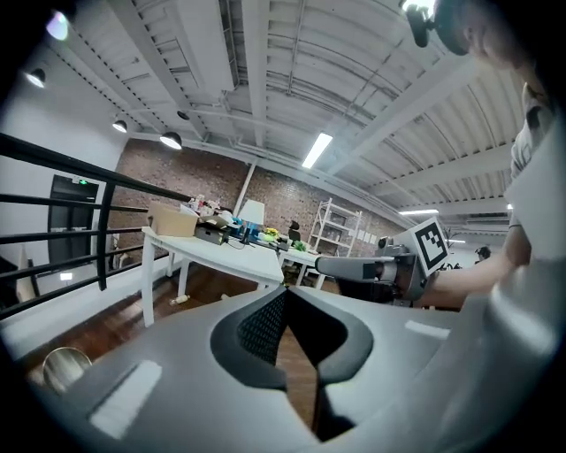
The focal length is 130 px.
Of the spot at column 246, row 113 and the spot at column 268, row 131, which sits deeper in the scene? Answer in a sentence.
The more distant is the spot at column 268, row 131.
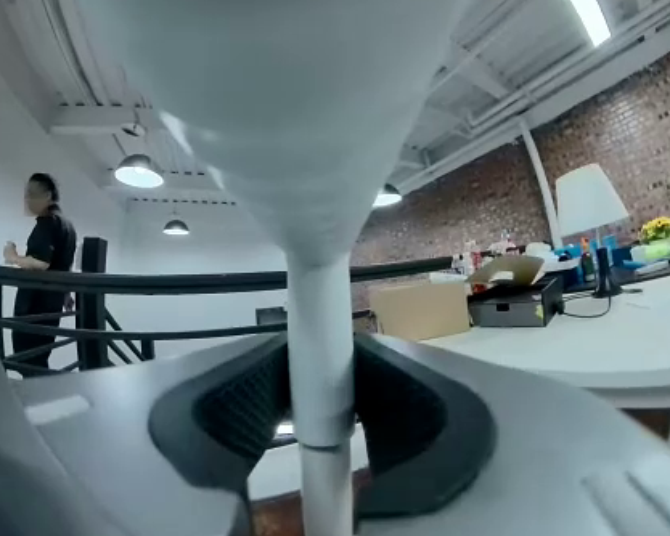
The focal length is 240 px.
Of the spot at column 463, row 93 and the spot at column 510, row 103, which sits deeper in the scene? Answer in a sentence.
The more distant is the spot at column 463, row 93.
